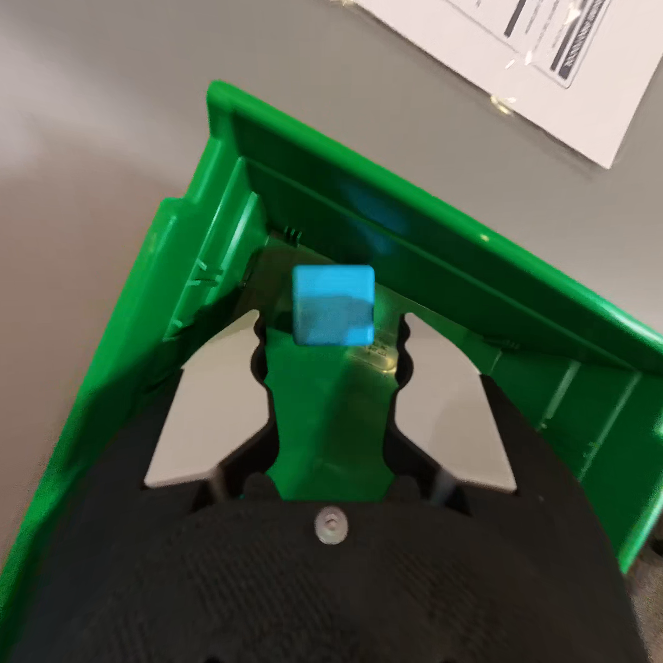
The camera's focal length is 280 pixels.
The point at column 535, row 137 or the point at column 184, row 91: which one is farther away from the camera? Return JSON.
=> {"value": "point at column 535, row 137"}
Is the point at column 598, row 184 nearer the camera than the point at column 291, row 164 is? Return JSON.
=> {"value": false}
How far is the point at column 294, row 129 from the point at column 598, row 184? Give it in metres. Roughly is fine. Return JSON.
=> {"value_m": 0.24}
How far is the point at column 291, row 164 located from the point at column 558, row 185? Give it in metres. Roughly is fine. Return JSON.
=> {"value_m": 0.21}
Could you estimate how far the point at column 558, row 185 is from the camera? Give it in metres. Roughly is fine. Return JSON.
=> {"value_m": 0.20}
Find the distance between the point at column 284, row 349 and the camera. Give it in metres. Roughly is fine. Return JSON.
=> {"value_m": 0.19}
From the camera, how far is the point at column 294, row 129? Give it in metres. Roughly is fine. Return JSON.
=> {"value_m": 0.08}
